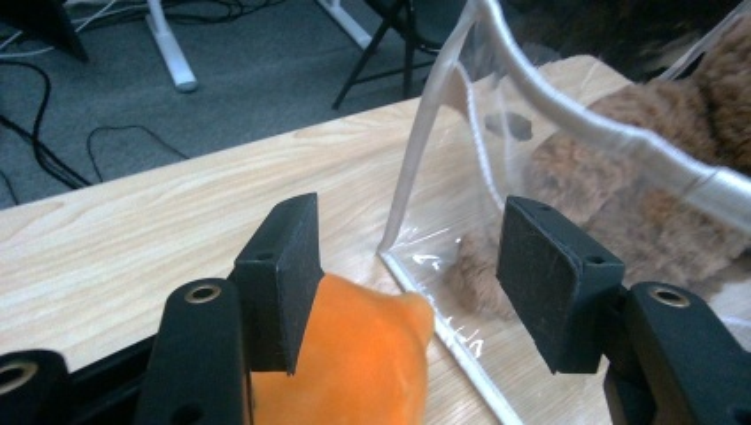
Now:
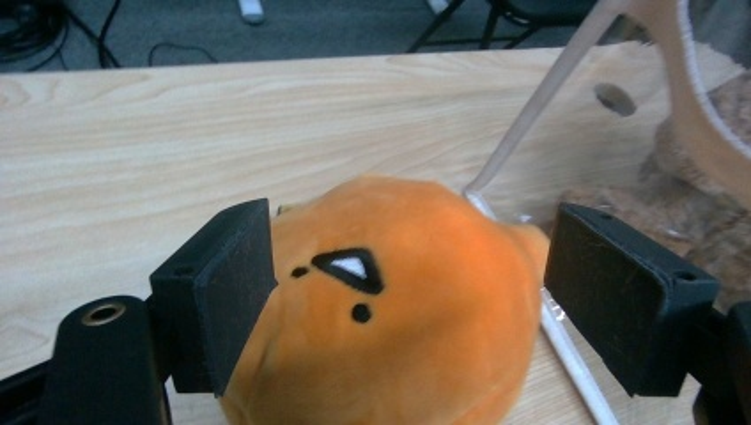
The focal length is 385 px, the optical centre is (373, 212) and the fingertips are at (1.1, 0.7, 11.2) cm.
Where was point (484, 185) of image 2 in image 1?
[393, 240]
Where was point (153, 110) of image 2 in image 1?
[70, 237]
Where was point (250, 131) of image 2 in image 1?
[169, 237]
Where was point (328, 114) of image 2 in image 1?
[243, 202]
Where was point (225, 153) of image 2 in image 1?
[146, 264]
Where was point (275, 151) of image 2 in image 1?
[195, 251]
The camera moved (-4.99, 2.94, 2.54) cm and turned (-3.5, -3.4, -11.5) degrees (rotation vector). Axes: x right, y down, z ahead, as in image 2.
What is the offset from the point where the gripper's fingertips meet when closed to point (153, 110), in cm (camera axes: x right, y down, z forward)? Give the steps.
Same point in image 1: (70, 237)
Lens distortion: small
With the camera's turn undone = (70, 237) rotated by (3.5, 3.4, 11.5) degrees = (108, 157)
Parallax in y = 157 - 110 = 47 px
Pixels from centre = 157 - 212 = -55 px
Depth = (focal length * move down - pixels from centre * move ahead) / parallax = (385 * 2.94 - (-55) * 2.54) / 47 = (1131.9 - (-139.7)) / 47 = 1271.6 / 47 = 27.1 cm
Right of the camera ≈ -15.7 cm
Down from the camera ≈ -7.2 cm
Offset = (right, down, depth) - fingertips = (-15.7, -7.2, 27.1) - (1.1, 0.7, 11.2) = (-16.8, -7.9, 15.9) cm
Is that point where the fingertips would close? no
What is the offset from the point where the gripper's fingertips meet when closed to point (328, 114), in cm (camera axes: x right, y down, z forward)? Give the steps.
Same point in image 1: (243, 202)
Lens distortion: small
With the camera's turn undone = (243, 202) rotated by (3.5, 3.4, 11.5) degrees = (274, 156)
Parallax in x = 274 - 328 = -54 px
Pixels from centre = 274 - 373 = -99 px
Depth = (focal length * move right - pixels from centre * move ahead) / parallax = (385 * (-4.99) - (-99) * 2.54) / (-54) = (-1921.15 - (-251.46)) / (-54) = -1669.69 / (-54) = 30.9 cm
Right of the camera = (x - centre x) * depth / focal length = (328 - 373) * 30.9 / 385 = -3.6 cm
Down from the camera = (y - centre y) * depth / focal length = (114 - 212) * 30.9 / 385 = -7.9 cm
Offset = (right, down, depth) - fingertips = (-3.6, -7.9, 30.9) - (1.1, 0.7, 11.2) = (-4.7, -8.6, 19.7) cm
Is that point where the fingertips would close? no
